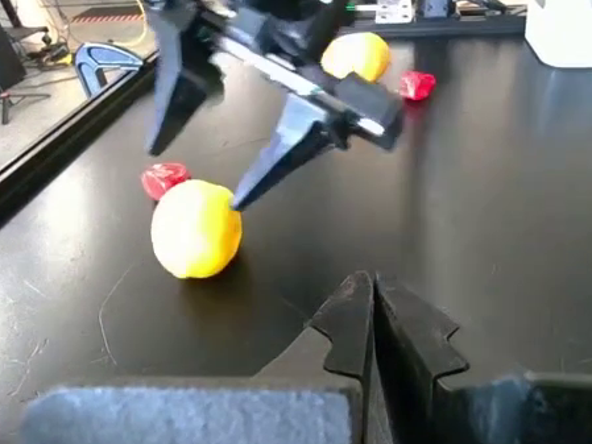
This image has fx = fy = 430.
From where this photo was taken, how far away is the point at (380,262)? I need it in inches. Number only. 10.3
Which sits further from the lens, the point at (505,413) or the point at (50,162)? point at (50,162)
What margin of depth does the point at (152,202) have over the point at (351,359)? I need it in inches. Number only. 11.2
